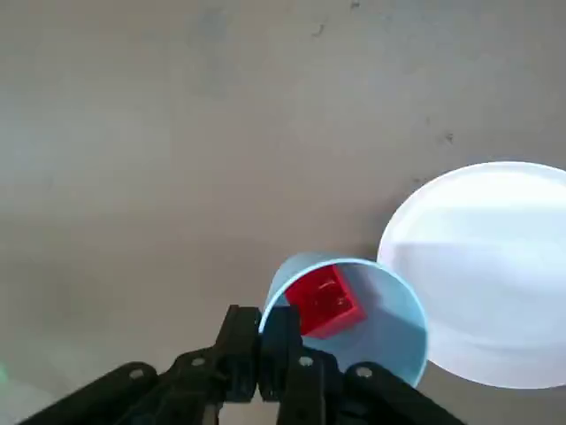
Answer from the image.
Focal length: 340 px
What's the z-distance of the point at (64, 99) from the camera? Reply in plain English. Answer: The distance between the lens and the point at (64, 99) is 467 millimeters.
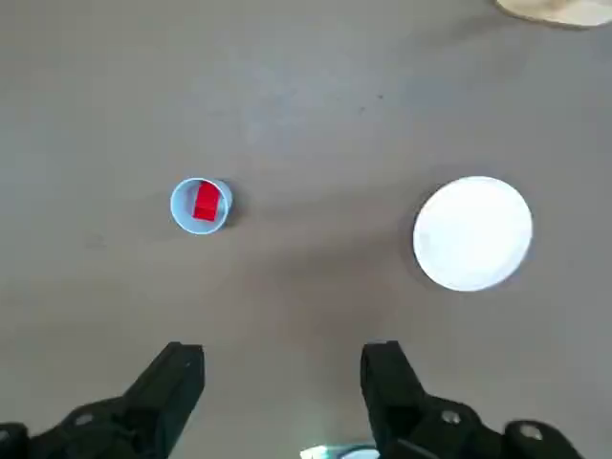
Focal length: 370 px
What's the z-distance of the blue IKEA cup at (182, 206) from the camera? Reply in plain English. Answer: The distance between the lens and the blue IKEA cup at (182, 206) is 519 millimeters.
